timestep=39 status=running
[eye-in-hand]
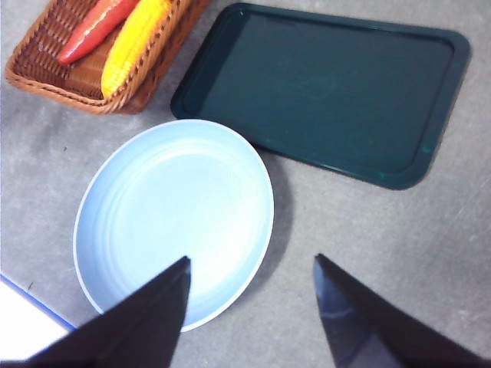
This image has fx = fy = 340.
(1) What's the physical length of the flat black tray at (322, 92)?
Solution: 10.5 in
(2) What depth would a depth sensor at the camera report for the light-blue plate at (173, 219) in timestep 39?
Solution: 13.3 in
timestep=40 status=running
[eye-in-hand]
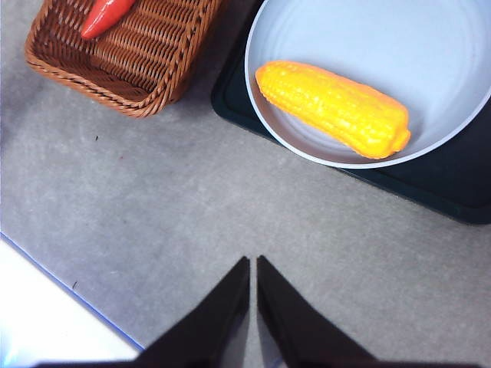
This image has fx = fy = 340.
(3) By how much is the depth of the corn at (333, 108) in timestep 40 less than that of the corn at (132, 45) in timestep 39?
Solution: 3.5 in
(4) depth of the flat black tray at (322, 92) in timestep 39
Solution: 13.1 in
